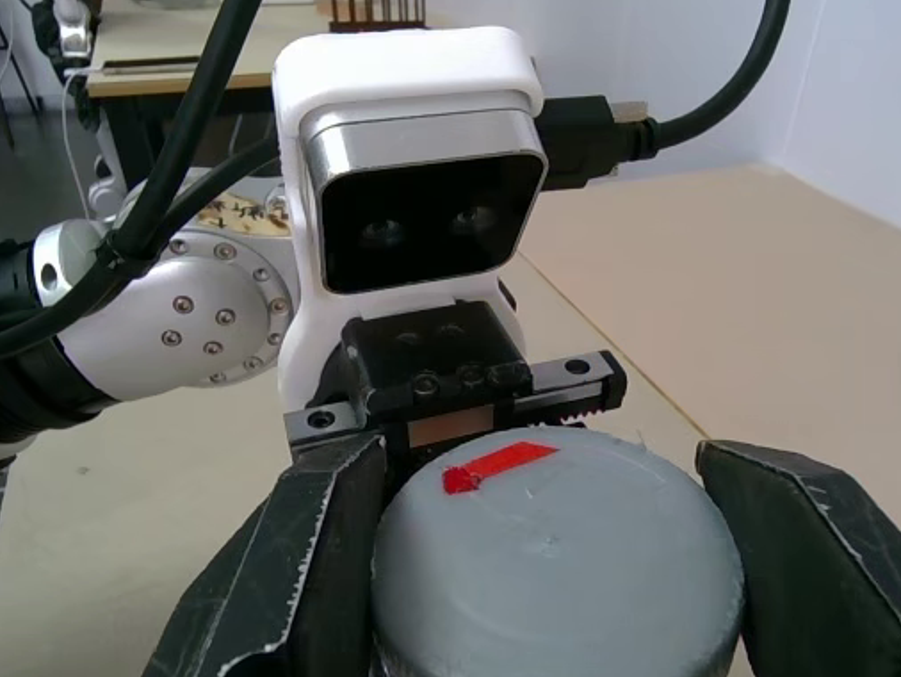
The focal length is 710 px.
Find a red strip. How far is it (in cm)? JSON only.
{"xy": [460, 480], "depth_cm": 9.8}
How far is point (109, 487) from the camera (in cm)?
37.6
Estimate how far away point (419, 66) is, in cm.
11.3
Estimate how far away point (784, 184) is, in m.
0.807
